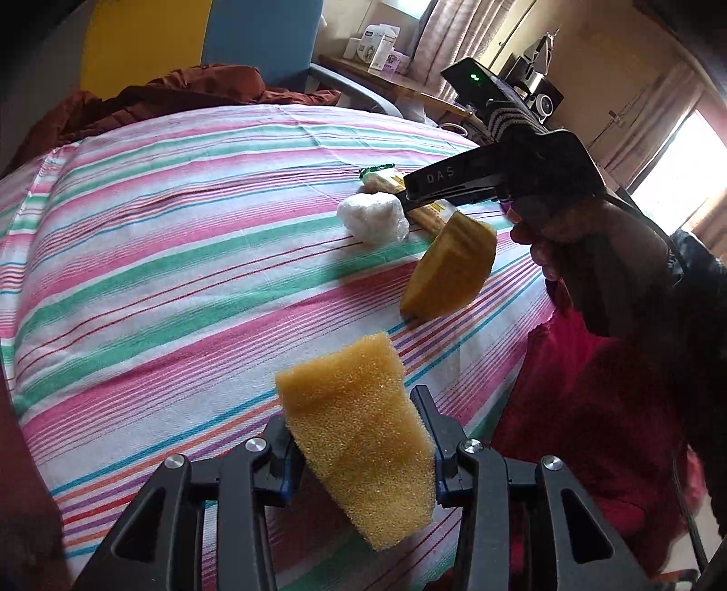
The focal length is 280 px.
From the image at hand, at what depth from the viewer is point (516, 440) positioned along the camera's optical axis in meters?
0.14

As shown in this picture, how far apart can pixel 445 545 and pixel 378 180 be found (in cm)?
28.7

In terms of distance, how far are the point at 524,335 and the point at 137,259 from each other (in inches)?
11.77

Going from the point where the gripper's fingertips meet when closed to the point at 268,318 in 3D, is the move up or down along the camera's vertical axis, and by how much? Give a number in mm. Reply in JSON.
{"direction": "up", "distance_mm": 35}

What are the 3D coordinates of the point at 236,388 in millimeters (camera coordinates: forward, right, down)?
(119, -59, 33)

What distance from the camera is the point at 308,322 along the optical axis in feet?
0.50

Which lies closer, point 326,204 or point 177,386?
point 177,386

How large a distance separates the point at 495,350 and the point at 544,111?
2.50 m

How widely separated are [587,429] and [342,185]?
0.907 feet

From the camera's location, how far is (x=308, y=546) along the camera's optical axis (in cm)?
8.9

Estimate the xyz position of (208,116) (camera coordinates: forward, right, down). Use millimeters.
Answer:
(251, -200, -264)

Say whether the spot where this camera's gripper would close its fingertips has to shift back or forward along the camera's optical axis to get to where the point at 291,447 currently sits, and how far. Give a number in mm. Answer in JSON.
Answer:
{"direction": "back", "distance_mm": 50}

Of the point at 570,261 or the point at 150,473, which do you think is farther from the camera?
the point at 570,261

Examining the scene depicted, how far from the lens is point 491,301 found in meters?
0.22

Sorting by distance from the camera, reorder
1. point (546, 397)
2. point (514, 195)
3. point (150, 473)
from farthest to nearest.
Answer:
point (546, 397) > point (514, 195) > point (150, 473)

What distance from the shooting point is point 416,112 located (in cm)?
87.5

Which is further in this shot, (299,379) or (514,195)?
(514,195)

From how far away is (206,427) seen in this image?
0.341 feet

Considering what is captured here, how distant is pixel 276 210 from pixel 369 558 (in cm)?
22.8

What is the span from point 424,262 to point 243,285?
0.11m

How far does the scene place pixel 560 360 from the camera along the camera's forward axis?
195 mm

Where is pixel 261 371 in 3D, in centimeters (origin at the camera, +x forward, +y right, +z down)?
(12.8, -4.8, 2.6)

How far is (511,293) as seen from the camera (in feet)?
0.80

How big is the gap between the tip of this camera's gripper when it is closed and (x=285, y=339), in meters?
0.05

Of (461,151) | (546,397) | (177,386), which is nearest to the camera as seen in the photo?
(177,386)

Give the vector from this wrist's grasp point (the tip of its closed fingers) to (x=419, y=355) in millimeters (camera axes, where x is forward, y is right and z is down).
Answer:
(36, 35, -12)

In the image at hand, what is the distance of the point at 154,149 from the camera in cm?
18.7
